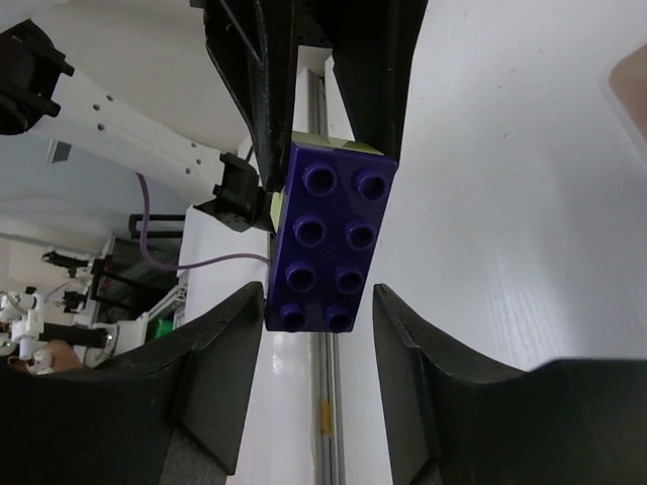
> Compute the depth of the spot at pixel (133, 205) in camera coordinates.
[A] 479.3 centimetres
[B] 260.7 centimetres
[B] 260.7 centimetres
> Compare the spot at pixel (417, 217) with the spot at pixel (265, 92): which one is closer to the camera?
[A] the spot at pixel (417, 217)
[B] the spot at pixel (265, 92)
[B] the spot at pixel (265, 92)
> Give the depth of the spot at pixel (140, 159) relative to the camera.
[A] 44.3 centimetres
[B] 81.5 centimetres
[A] 44.3 centimetres
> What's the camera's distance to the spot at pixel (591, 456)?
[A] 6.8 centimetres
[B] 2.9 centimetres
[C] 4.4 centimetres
[B] 2.9 centimetres
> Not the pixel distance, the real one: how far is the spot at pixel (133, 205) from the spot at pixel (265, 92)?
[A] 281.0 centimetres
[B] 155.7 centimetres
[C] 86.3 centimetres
[A] 281.0 centimetres
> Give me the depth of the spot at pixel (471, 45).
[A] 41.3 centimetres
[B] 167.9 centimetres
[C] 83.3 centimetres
[A] 41.3 centimetres
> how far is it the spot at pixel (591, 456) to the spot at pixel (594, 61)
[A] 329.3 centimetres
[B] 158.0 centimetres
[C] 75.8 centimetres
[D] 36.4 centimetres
[D] 36.4 centimetres
